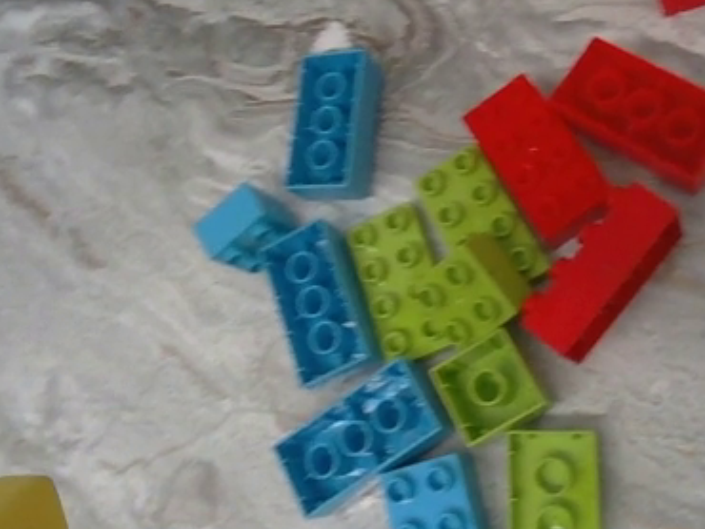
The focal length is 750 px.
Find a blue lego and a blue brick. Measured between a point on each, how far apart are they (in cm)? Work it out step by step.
Blue lego: at (391, 417), depth ~ 28.5 cm
Blue brick: at (332, 156), depth ~ 32.8 cm
Offset in the image plane ~ 10.7 cm
Depth offset = 32.8 - 28.5 = 4.3 cm
Straight-line distance = sqrt(offset in the image plane**2 + depth offset**2) = sqrt(10.7**2 + 4.3**2) = 11.5 cm
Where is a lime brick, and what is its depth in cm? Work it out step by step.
Position in the image: (488, 392)
Opposite edges: (449, 412), (527, 367)
Size in pixels = sqrt((527 - 449)**2 + (412 - 367)**2) = 90 px
Physical size ~ 3.3 cm
Depth = focal length * physical size / size in pixels = 750 * 3.3 / 90 = 27.5 cm
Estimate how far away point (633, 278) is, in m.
0.259
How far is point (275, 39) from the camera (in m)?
0.376
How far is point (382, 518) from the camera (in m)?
0.290
